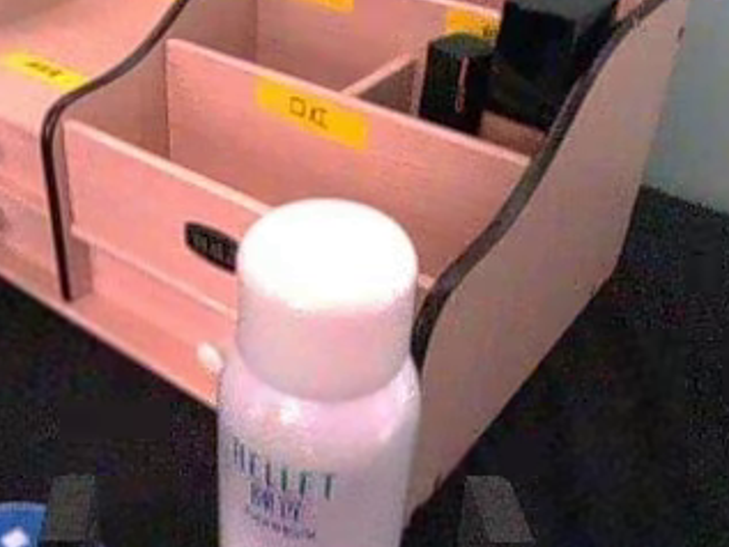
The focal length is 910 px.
(1) How far away does the surface at column 51, row 341 sit from the point where this was shot?
A) 0.174 meters
B) 0.359 meters
C) 0.084 meters
Solution: B
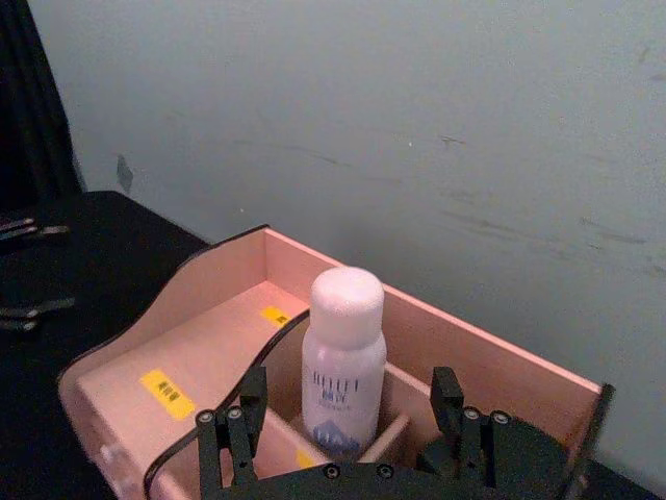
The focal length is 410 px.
(2) How far away does the surface at column 574, row 232 sit from the point where this was shot?
A) 0.194 meters
B) 0.285 meters
Solution: B
